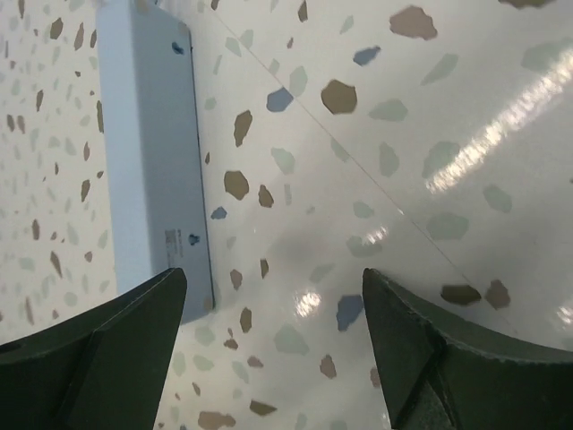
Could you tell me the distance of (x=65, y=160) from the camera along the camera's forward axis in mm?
283

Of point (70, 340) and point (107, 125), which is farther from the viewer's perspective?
point (107, 125)

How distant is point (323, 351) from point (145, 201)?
112mm

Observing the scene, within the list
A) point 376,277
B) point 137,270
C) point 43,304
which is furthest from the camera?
point 43,304

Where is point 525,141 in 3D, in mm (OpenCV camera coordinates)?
(82, -27, 121)

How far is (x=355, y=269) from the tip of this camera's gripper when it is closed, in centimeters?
3.7

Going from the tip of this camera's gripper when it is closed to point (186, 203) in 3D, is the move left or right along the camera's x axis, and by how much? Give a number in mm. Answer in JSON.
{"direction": "left", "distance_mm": 49}

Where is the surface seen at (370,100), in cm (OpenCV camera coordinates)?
(3.4, -5.0, 15.0)

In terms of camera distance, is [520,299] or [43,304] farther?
[43,304]

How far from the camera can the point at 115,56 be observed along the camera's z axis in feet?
0.576

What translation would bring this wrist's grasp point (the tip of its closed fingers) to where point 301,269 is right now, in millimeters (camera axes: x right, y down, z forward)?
(13, 1, 22)

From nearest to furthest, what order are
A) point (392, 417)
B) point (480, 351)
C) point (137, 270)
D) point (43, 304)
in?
point (480, 351), point (392, 417), point (137, 270), point (43, 304)

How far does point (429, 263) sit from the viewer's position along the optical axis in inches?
5.49

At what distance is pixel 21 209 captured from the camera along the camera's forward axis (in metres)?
0.330

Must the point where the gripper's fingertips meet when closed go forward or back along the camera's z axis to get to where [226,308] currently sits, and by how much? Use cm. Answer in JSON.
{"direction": "forward", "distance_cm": 4.8}

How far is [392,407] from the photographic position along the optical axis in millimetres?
108

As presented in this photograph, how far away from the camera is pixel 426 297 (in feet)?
0.460

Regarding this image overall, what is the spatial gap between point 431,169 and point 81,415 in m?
0.134

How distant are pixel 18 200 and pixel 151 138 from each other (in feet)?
0.823

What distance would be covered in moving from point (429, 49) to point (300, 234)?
0.096 meters

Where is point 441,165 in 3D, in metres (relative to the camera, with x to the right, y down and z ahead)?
(0.058, -0.021, 0.136)

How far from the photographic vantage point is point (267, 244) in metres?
0.181

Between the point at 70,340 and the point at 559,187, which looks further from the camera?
the point at 559,187

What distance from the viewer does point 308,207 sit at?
0.549 feet

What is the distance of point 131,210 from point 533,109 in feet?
0.574

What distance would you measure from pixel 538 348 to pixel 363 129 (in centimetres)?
10.6

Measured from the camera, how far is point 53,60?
0.950 ft
